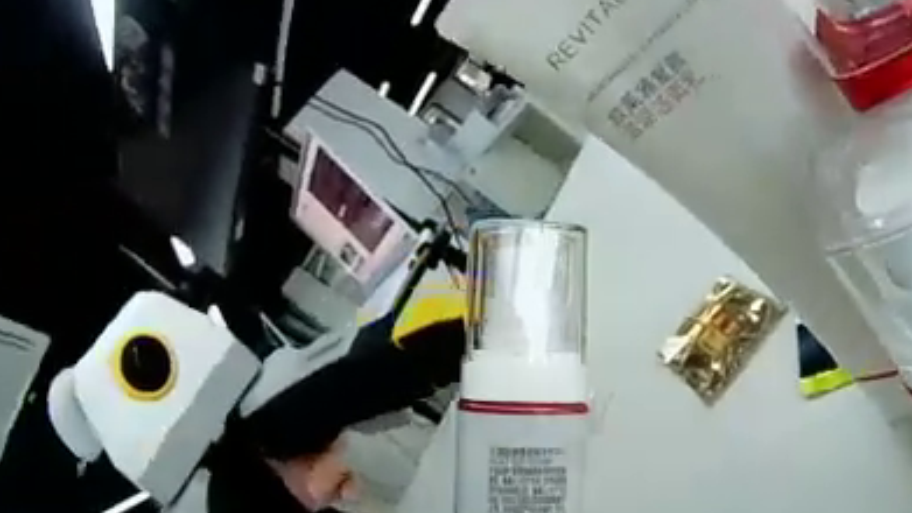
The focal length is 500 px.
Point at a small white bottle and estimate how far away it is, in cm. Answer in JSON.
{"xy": [521, 406], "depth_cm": 10.2}
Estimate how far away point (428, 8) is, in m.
4.349
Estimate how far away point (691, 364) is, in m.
0.260
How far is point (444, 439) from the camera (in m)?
0.552
